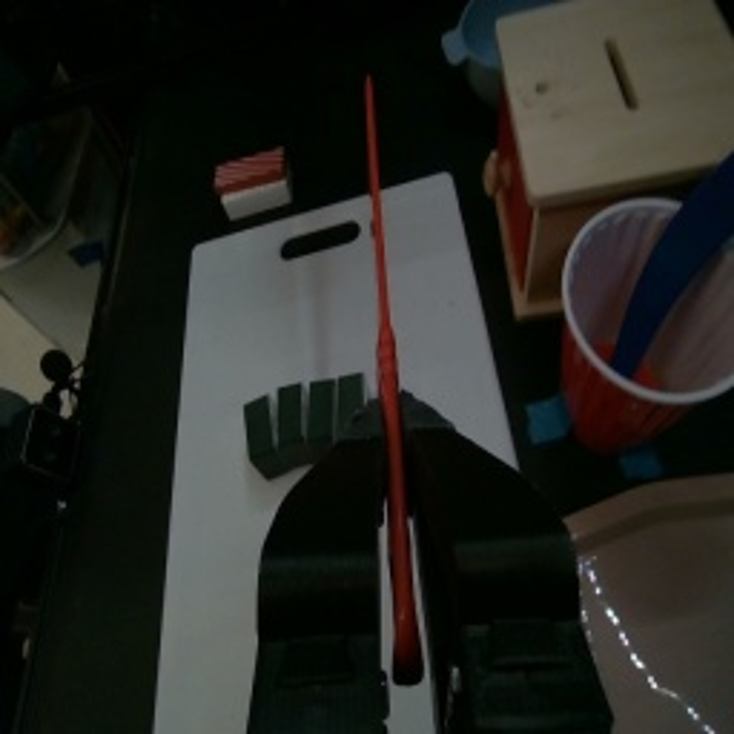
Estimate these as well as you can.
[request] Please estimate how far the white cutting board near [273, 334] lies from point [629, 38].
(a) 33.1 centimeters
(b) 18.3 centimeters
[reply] a
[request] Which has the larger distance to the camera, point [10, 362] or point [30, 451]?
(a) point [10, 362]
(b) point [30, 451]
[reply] a
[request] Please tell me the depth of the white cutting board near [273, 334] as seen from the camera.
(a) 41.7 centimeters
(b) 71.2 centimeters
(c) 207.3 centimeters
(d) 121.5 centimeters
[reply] a
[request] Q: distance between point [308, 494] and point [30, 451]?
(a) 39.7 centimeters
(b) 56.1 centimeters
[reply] a
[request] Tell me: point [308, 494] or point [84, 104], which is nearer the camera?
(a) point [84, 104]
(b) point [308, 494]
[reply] b
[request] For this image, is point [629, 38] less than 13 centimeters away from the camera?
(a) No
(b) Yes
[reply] a
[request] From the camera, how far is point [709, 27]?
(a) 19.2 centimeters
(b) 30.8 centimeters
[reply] b
